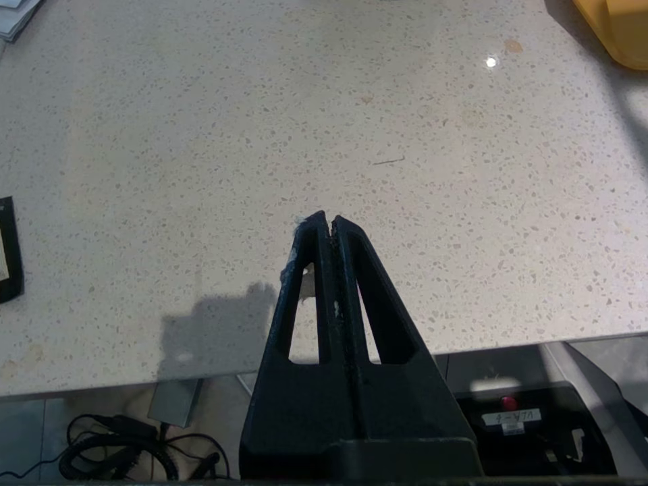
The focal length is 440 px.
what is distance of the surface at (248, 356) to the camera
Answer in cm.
31.9cm
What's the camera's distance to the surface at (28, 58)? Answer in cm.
39.2cm
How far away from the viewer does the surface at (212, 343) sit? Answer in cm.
32.1cm
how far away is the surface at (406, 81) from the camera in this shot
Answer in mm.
379mm
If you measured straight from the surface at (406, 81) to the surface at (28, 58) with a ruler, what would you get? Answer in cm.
35.6cm
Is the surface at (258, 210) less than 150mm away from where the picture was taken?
no
